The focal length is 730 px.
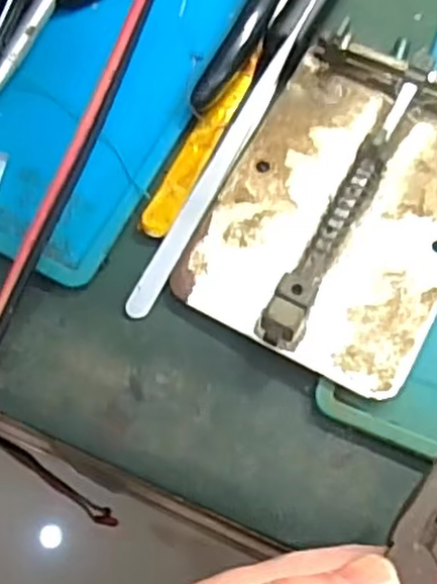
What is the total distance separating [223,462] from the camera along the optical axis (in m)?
0.22

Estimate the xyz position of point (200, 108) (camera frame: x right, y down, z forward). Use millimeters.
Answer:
(-6, -65, 256)

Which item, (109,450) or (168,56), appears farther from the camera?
(168,56)

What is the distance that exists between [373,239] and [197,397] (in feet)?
0.26

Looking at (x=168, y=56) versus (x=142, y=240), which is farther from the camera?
(x=168, y=56)

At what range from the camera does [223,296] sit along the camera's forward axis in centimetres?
23.7

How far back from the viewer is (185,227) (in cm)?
24.3

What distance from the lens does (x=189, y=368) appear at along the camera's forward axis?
0.754 feet

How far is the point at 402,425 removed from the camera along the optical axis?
0.734 ft

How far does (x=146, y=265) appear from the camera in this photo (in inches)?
9.50

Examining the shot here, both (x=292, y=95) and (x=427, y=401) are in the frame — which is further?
(x=292, y=95)

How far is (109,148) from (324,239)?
0.269 ft

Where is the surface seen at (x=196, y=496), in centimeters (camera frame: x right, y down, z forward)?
(-0.7, 6.0, 21.6)

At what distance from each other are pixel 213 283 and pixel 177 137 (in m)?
0.06

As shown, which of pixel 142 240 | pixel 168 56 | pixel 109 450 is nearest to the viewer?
pixel 109 450

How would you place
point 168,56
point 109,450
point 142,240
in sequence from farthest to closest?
point 168,56
point 142,240
point 109,450

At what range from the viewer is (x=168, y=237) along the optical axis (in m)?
0.24

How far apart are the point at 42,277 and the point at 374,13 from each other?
168 mm

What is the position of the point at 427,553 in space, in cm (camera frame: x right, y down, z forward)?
(5.2, 6.5, 18.8)

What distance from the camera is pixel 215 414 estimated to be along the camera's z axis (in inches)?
8.84

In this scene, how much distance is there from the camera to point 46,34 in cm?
26.7

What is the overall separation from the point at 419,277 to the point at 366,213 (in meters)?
0.03

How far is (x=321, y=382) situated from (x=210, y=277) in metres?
0.05
